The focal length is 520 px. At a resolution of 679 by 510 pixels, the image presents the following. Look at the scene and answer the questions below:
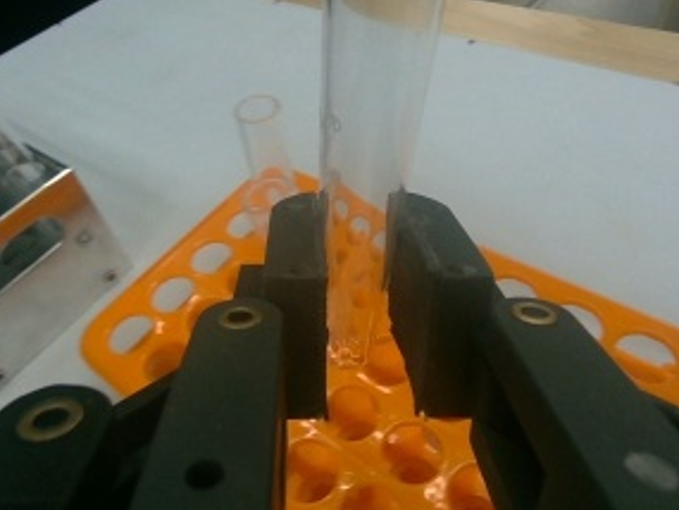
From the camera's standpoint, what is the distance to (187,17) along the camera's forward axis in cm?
48.5

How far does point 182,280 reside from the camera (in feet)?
0.736

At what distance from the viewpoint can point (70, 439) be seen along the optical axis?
5.6cm

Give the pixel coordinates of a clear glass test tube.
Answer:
[375, 125]

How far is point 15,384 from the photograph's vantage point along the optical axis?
0.247 metres

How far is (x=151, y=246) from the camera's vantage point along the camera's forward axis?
295 millimetres

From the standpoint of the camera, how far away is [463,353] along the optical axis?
0.082 meters

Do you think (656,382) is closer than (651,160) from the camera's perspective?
Yes

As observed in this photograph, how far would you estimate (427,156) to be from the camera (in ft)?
1.033

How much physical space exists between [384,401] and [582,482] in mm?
120

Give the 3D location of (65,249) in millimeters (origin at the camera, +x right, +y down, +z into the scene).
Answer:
(-133, -3, 246)

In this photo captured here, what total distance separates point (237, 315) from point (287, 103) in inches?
12.59

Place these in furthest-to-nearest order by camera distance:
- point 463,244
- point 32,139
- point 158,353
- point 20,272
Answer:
point 32,139, point 20,272, point 158,353, point 463,244

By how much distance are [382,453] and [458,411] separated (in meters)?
0.080

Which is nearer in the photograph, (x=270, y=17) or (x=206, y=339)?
(x=206, y=339)

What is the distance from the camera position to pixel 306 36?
43.1cm

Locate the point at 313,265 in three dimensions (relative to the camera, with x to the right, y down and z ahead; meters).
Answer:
(-0.004, 0.002, 0.080)

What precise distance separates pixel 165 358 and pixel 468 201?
179mm
